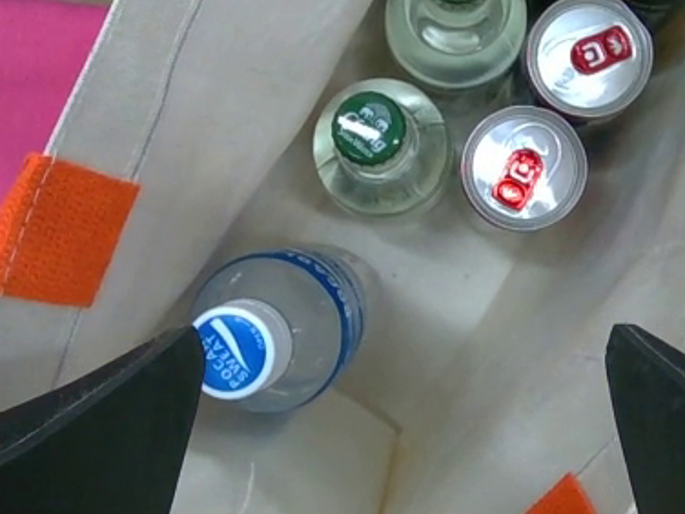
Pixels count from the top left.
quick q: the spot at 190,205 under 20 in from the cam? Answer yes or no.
yes
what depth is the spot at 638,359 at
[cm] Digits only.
12.2
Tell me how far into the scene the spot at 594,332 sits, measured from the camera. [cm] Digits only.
24.6
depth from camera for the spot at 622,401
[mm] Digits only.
134
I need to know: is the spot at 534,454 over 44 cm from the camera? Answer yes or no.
no
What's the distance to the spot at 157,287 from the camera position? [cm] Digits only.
25.2
